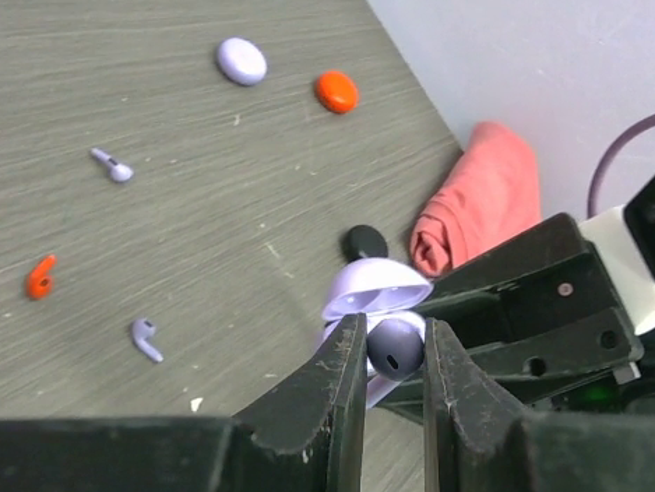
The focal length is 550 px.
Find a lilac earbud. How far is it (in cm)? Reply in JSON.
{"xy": [141, 327], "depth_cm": 37.6}
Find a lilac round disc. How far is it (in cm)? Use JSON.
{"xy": [240, 62], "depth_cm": 53.0}
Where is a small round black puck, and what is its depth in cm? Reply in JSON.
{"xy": [362, 242], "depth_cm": 53.9}
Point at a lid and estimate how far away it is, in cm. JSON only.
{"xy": [374, 284], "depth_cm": 19.4}
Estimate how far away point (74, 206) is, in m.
0.391
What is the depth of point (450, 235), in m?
0.605
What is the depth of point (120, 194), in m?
0.417
